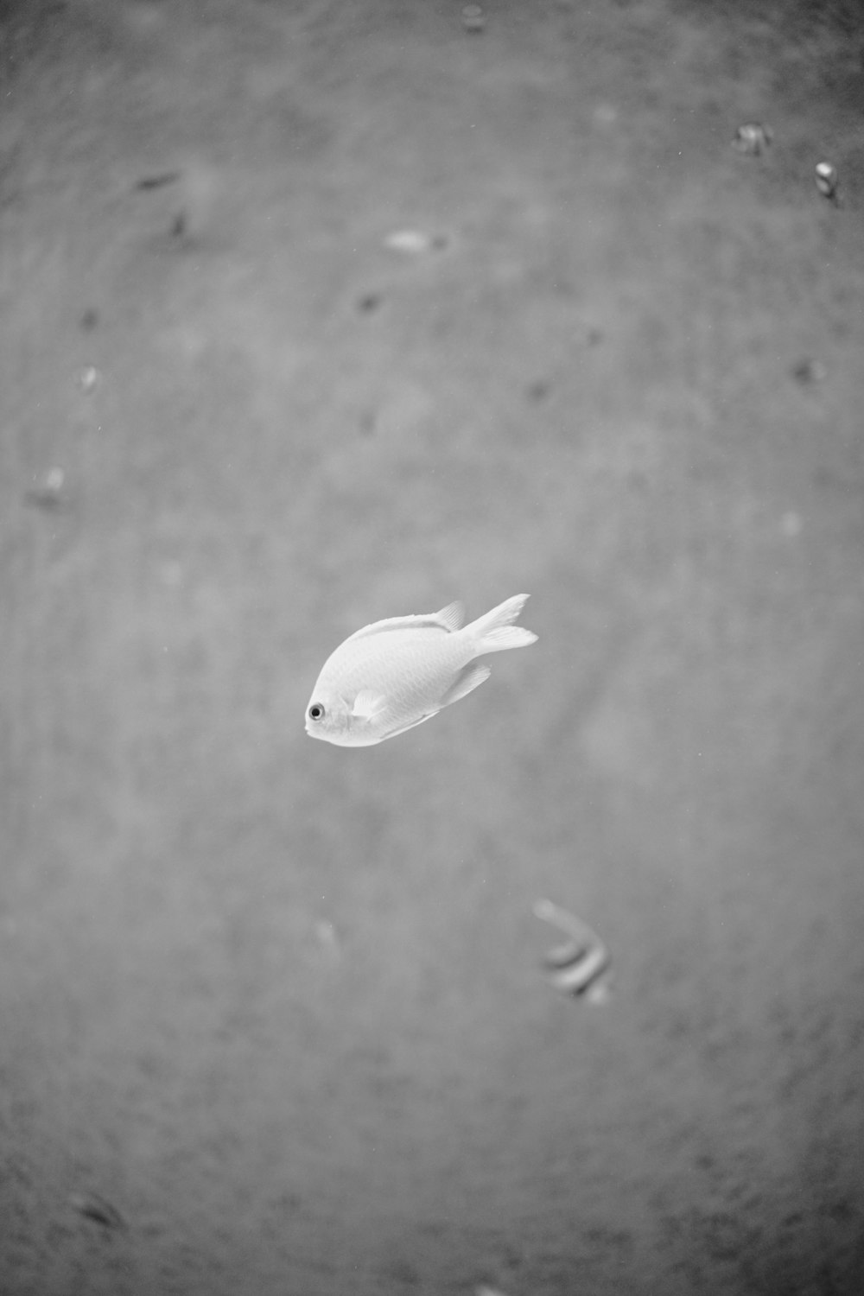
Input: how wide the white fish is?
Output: 3.2 centimetres
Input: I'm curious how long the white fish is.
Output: 7.8 centimetres
